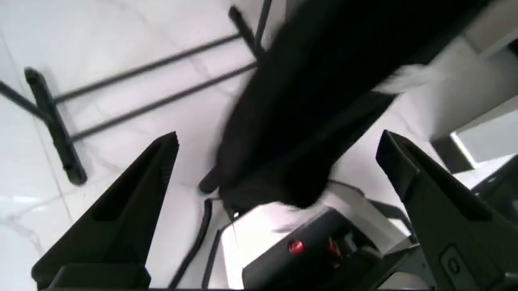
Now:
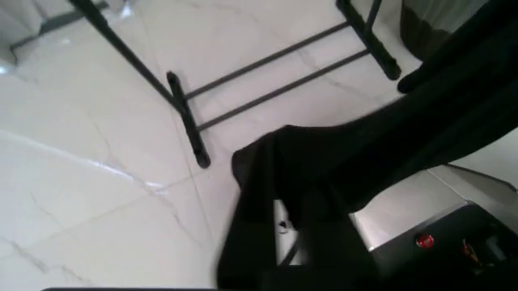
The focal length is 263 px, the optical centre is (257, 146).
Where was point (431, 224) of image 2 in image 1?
[301, 231]
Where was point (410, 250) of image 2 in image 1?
[284, 257]
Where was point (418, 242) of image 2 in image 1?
[290, 249]
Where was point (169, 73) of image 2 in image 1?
[29, 71]
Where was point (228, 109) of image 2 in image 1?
[110, 117]
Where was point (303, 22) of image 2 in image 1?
[195, 28]
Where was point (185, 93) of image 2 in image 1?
[53, 96]
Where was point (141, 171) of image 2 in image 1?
out of view
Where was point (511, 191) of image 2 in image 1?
[360, 195]
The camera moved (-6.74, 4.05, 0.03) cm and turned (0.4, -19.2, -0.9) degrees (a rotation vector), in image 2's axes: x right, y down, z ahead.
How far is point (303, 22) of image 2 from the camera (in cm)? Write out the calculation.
Match in image 1: (195, 28)
Lens distortion: small
Without the rotation = (195, 28) rotated by (-0.4, 19.2, 0.9) degrees = (286, 32)
Parallax in x = 286 - 303 = -17 px
Pixels from centre = 286 - 257 = 29 px
Depth = (focal length · move right - pixels from centre · move ahead) / parallax = (263 · (-6.74) - 29 · 0.03) / (-17) = (-1772.62 - 0.87) / (-17) = -1773.49 / (-17) = 104.3 cm
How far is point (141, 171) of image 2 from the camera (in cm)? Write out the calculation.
Match in image 1: out of view, so can't triangulate
Depth by eye ≈ 92.2 cm
